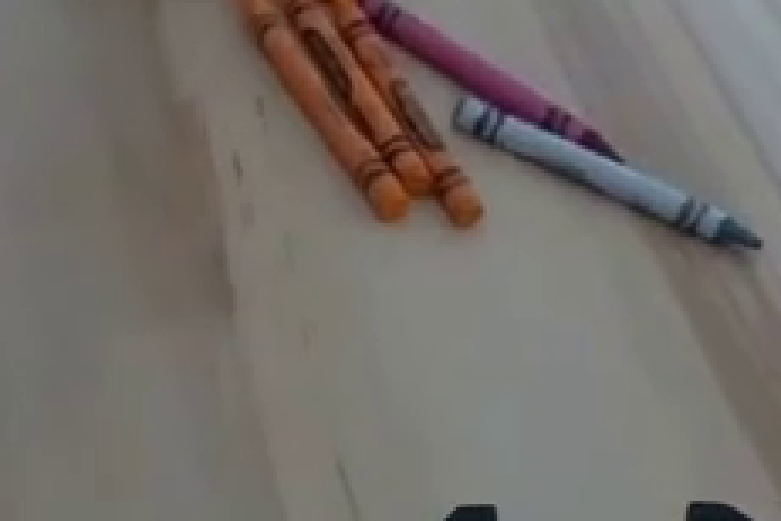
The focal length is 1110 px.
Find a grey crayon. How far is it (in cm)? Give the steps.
Pixel: (603, 177)
Edge pixels: (458, 108), (760, 246)
Size in the image = √((760 − 458)² + (246 − 108)²) = 332 px
Actual size ≈ 9.1 cm
Distance = focal length × actual size / size in the image = 1110 × 9.1 / 332 = 30.4 cm
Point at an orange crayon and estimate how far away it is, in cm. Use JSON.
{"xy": [349, 147], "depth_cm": 28.7}
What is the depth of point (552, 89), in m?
0.325
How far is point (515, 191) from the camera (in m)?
0.298
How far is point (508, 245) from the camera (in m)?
0.286
